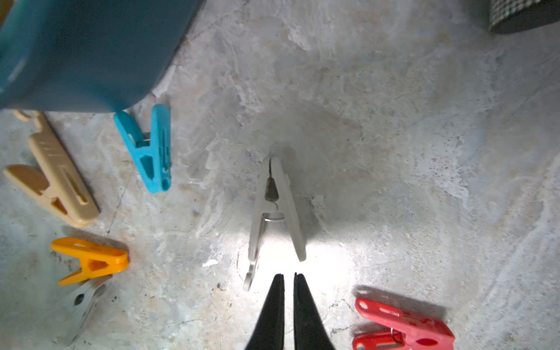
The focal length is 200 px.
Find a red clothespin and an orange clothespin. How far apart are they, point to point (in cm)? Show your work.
Red clothespin: at (417, 332), depth ≈ 11.3 cm
Orange clothespin: at (103, 260), depth ≈ 12.8 cm
Difference in the image plane ≈ 19.6 cm
Depth difference = 12.8 − 11.3 = 1.5 cm
Total distance = √(difference in the image plane² + depth difference²) = √(19.6² + 1.5²) = 19.7 cm
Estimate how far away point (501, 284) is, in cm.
11.7
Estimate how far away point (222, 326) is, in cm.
13.7
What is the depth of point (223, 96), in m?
0.116
